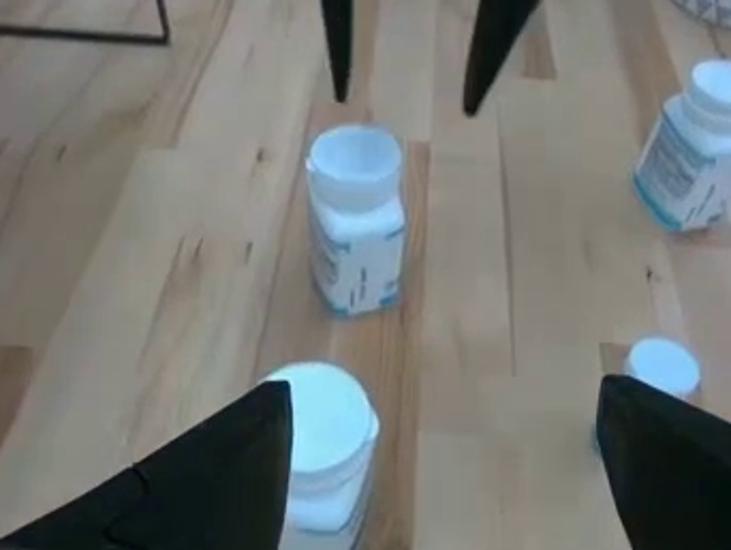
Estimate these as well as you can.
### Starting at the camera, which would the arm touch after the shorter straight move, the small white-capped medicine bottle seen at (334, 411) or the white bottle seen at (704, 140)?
the small white-capped medicine bottle

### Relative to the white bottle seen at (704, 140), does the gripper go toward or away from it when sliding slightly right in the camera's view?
toward

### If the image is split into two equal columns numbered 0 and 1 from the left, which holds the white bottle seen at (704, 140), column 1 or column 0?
column 1

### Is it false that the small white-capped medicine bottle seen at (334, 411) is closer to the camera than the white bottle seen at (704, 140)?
no

